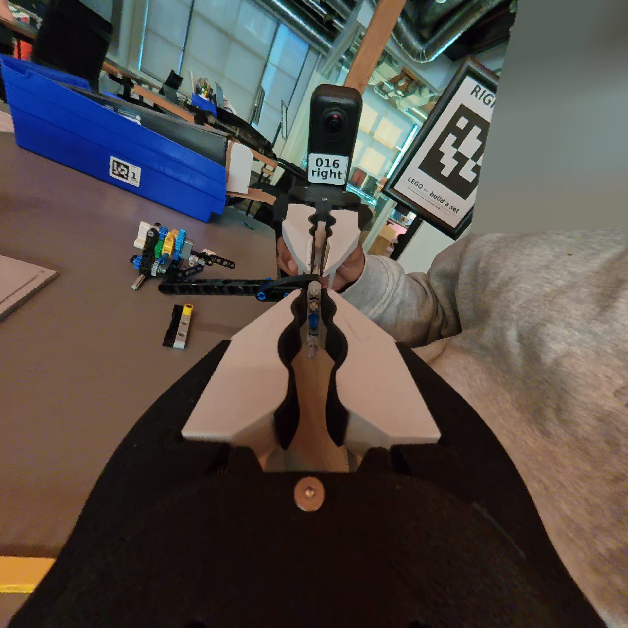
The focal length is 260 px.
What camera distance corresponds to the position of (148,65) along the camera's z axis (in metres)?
4.827

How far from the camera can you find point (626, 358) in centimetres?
16.0

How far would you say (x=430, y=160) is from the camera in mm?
665

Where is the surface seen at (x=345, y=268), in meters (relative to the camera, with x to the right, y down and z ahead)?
(0.036, -0.052, 0.299)

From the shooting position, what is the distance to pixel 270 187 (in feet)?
7.318

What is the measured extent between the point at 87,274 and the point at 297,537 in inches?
11.53

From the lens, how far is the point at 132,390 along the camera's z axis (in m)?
0.175

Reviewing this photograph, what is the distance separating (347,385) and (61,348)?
204 millimetres

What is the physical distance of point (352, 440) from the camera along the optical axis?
0.233ft

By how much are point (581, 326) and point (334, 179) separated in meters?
0.240

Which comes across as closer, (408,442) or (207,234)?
(408,442)

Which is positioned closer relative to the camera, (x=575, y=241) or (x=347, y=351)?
(x=347, y=351)

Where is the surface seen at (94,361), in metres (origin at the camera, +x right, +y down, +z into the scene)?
(-0.149, 0.032, 0.179)

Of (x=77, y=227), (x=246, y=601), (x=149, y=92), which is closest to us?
(x=246, y=601)

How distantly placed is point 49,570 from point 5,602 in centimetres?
10.3

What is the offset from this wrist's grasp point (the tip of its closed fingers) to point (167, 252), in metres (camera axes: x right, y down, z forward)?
(-0.143, -0.045, 0.106)

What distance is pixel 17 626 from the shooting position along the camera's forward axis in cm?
3.9

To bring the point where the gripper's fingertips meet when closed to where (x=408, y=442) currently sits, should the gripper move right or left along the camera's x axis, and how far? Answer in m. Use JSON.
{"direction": "right", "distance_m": 0.023}

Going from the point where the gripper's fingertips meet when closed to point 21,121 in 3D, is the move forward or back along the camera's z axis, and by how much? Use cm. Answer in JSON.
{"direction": "forward", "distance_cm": 20.7}

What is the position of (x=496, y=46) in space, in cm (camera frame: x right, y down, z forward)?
(188.6, -276.7, 273.0)

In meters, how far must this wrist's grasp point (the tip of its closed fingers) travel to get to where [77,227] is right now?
0.304

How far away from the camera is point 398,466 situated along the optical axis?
0.197 feet

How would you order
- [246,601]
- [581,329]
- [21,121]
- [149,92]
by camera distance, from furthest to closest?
[149,92]
[21,121]
[581,329]
[246,601]

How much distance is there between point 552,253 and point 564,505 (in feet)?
0.615

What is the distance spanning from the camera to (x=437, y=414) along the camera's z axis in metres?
0.069

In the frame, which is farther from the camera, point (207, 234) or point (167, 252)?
point (207, 234)

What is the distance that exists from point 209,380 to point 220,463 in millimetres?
25
